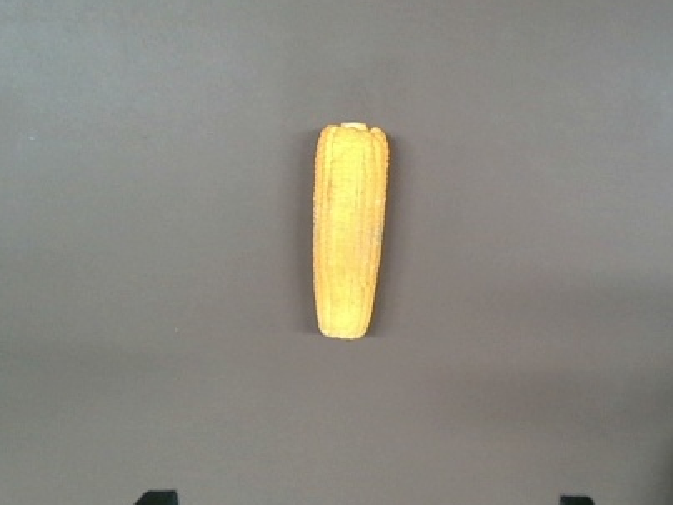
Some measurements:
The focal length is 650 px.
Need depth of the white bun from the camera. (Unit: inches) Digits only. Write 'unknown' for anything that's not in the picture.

unknown

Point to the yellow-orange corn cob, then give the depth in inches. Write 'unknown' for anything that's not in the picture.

x=348, y=230, 17.7 inches

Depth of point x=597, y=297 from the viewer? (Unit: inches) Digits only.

19.3

